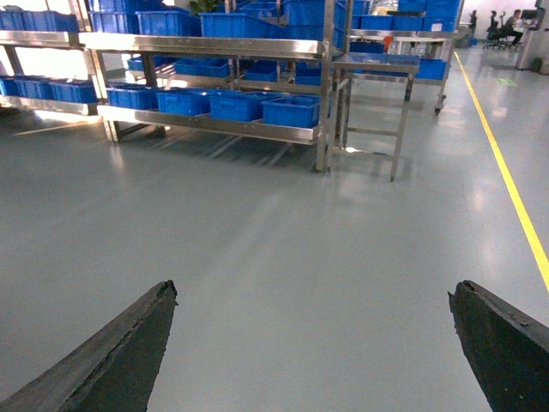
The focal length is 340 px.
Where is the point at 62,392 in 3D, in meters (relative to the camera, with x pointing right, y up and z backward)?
(-0.038, -0.031, -0.060)

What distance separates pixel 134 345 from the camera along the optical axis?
75 millimetres

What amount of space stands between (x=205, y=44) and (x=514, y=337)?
255.6cm

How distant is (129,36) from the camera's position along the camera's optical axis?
8.102ft

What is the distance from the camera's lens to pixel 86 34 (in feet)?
8.550

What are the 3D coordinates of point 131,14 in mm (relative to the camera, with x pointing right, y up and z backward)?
(-1064, 1443, -2469)

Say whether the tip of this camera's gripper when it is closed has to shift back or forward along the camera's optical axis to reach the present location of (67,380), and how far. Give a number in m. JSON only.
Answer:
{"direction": "back", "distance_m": 0.038}

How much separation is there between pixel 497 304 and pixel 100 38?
3.144 meters

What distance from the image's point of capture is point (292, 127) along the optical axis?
7.767 feet

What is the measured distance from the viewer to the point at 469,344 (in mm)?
91

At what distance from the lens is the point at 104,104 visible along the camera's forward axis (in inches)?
114.79

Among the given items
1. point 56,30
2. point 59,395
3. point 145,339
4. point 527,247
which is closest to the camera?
point 59,395

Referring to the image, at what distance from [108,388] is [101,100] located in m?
3.382

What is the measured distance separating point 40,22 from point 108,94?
28.15 inches

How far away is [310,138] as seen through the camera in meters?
2.359

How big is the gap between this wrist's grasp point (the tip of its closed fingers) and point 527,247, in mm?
2125

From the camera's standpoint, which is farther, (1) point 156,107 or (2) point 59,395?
(1) point 156,107

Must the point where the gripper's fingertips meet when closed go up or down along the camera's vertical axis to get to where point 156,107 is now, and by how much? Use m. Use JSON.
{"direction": "up", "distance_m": 0.893}

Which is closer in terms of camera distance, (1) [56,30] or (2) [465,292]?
(2) [465,292]

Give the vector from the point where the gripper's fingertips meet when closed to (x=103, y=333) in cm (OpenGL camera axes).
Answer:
(-4.8, -0.4, 2.5)

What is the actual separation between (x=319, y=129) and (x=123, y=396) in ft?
8.053

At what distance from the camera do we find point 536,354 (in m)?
0.071

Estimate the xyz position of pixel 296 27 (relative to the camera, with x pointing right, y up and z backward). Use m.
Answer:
(0.124, 1.360, -2.502)

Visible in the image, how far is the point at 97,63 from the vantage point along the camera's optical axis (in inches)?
109.66

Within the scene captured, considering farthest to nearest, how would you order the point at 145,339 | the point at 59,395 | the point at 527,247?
the point at 527,247 > the point at 145,339 > the point at 59,395

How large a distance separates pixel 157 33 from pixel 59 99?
4.129ft
